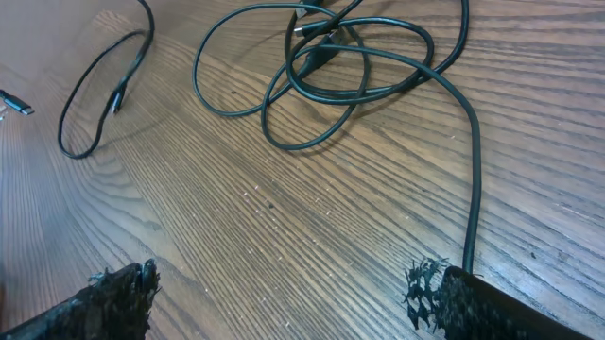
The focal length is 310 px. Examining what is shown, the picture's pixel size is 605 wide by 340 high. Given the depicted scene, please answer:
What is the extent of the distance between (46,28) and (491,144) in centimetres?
86.3

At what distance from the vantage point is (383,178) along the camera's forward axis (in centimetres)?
19.0

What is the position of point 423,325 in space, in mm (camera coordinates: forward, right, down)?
(147, 59, 76)

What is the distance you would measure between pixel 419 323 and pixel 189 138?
9.90 inches

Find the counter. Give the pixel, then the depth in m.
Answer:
(284, 208), 0.214 m

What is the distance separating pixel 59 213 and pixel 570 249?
1.517ft

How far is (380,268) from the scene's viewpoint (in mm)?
167

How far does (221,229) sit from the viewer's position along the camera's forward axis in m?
0.232

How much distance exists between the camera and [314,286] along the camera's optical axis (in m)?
0.180

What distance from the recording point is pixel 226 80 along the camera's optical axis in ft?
1.049

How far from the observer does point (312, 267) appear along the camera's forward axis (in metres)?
0.186

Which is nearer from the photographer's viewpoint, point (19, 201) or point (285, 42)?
point (285, 42)

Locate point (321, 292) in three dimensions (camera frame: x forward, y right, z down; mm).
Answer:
(176, 13, 71)

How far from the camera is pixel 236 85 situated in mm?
306

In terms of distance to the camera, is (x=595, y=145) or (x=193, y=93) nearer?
(x=595, y=145)

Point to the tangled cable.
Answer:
[321, 66]

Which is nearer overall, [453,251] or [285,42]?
[453,251]

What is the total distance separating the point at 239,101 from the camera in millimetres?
293

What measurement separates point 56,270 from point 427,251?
1.161 ft
